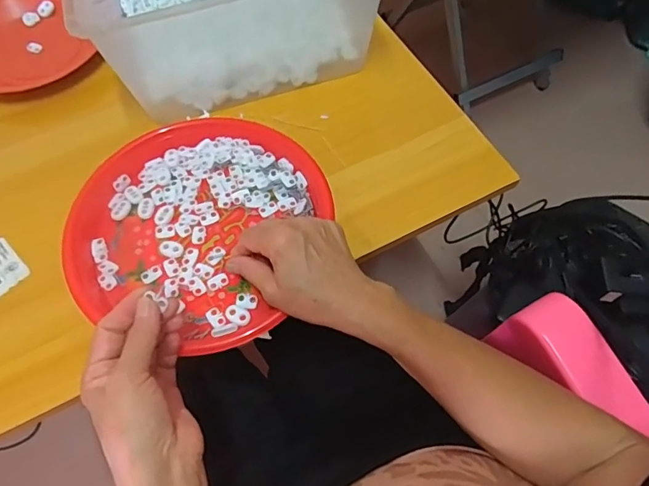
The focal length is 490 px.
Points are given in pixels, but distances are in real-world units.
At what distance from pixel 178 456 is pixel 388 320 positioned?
169 millimetres

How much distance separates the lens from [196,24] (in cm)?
54.6

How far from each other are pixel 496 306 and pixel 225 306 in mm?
370

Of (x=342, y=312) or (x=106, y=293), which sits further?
(x=106, y=293)

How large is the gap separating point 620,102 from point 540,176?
223mm

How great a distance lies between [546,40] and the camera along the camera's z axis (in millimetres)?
1079

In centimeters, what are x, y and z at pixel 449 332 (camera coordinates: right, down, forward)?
(9.7, 7.0, 37.9)

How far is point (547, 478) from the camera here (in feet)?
1.131

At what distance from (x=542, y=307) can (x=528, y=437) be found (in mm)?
124

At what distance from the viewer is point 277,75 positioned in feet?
1.779

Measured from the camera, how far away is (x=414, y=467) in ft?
1.130

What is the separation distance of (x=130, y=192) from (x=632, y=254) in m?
0.551

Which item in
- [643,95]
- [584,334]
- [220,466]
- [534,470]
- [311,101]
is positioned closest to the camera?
[534,470]

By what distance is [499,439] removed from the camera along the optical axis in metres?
0.355

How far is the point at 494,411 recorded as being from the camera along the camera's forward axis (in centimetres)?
35.7

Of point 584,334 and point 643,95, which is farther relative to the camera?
point 643,95

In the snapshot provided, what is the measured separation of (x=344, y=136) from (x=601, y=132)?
0.848 meters

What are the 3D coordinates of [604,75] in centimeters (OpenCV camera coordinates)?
(62.0, -37.1, 107.5)

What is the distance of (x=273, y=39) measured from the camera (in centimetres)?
54.2

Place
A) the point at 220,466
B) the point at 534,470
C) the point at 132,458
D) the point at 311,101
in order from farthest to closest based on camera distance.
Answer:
the point at 311,101 → the point at 220,466 → the point at 534,470 → the point at 132,458

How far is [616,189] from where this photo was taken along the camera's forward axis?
110.7 centimetres

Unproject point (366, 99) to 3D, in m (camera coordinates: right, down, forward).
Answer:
(0.045, -0.155, 0.524)

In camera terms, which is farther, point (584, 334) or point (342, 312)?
point (584, 334)
